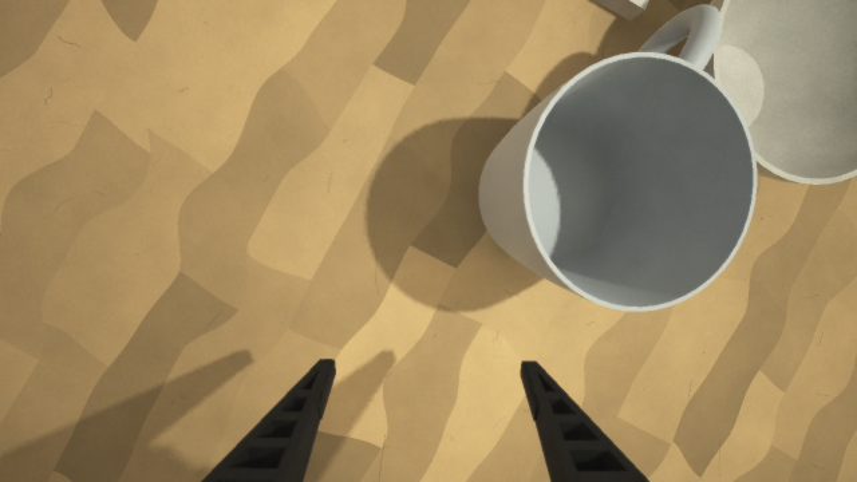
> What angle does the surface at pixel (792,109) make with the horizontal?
50 deg
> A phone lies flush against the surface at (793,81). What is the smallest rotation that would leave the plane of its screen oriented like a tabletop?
50 deg
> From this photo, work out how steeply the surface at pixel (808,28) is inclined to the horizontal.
54 deg
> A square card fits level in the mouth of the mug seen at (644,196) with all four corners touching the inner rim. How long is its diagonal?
3 inches
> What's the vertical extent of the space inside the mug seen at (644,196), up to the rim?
3 inches
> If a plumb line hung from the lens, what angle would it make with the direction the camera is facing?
10 deg
